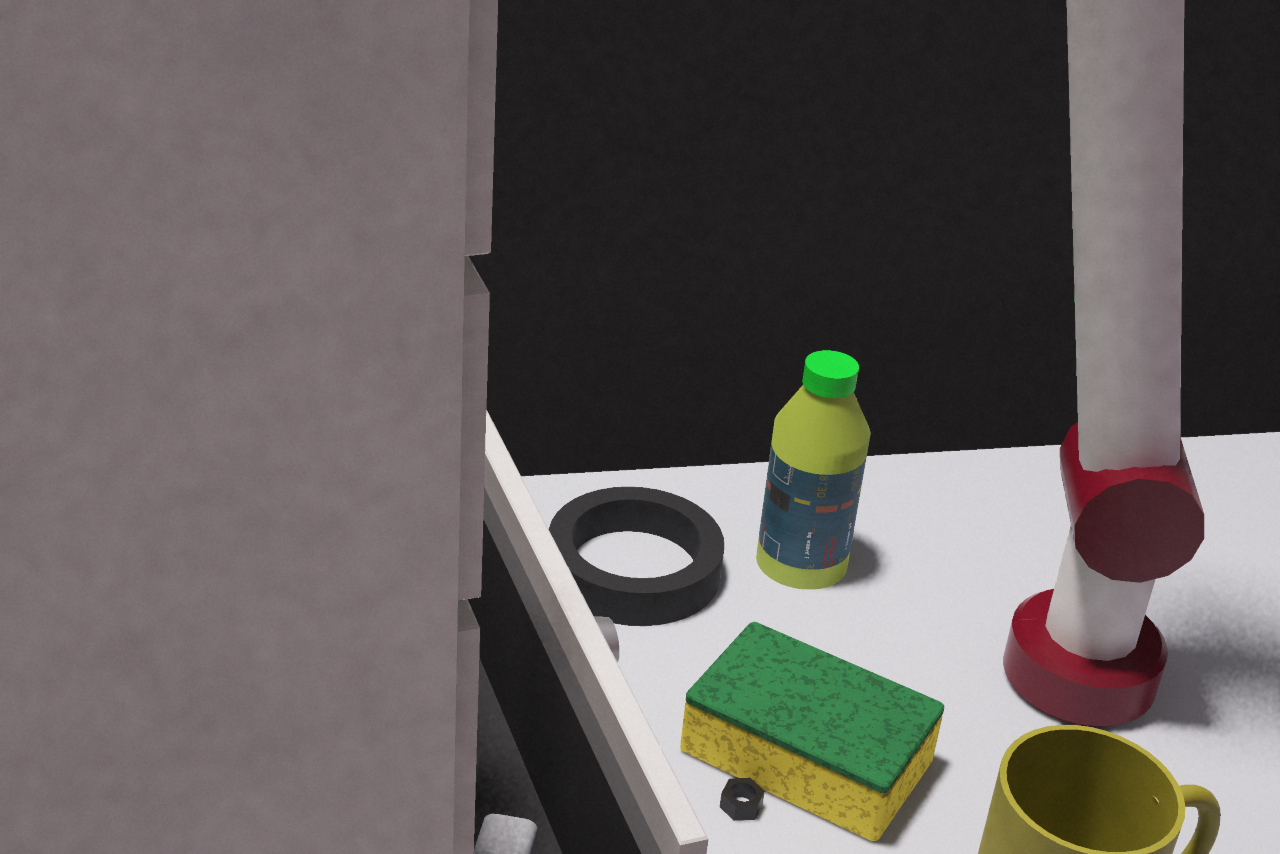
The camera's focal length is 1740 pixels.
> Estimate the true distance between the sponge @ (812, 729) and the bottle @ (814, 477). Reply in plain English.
The real-world distance between the sponge @ (812, 729) and the bottle @ (814, 477) is approximately 16.8 cm.
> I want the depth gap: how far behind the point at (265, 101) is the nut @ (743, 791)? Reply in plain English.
Along the optical axis, the nut @ (743, 791) lies beyond the point at (265, 101) by 43.2 cm.
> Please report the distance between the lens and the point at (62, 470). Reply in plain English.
Relative to the camera, the point at (62, 470) sits at a depth of 48.2 cm.
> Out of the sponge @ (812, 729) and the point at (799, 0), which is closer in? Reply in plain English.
Looking at the sponge @ (812, 729) and the point at (799, 0), what sits nearer the lens is the sponge @ (812, 729).
